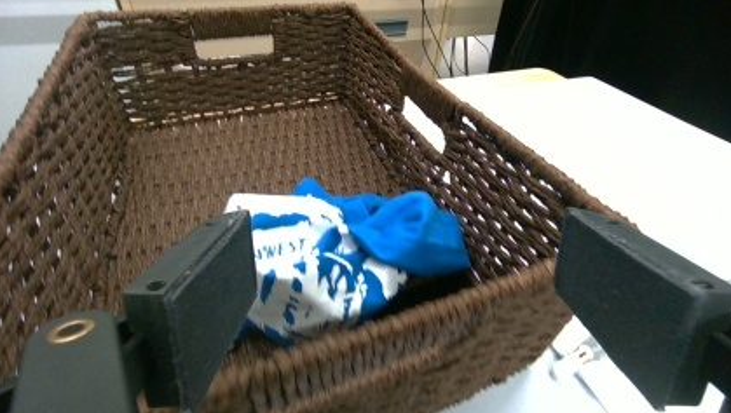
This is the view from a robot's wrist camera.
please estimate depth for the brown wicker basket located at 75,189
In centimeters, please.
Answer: In camera coordinates, the brown wicker basket located at 75,189 has a depth of 24.5 cm.
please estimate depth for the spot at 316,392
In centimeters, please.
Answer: In camera coordinates, the spot at 316,392 has a depth of 12.6 cm.
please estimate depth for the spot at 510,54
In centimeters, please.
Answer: In camera coordinates, the spot at 510,54 has a depth of 138.9 cm.
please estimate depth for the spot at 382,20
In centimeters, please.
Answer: In camera coordinates, the spot at 382,20 has a depth of 150.7 cm.
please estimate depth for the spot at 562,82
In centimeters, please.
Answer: In camera coordinates, the spot at 562,82 has a depth of 60.5 cm.
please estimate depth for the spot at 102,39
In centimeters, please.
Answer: In camera coordinates, the spot at 102,39 has a depth of 34.8 cm.
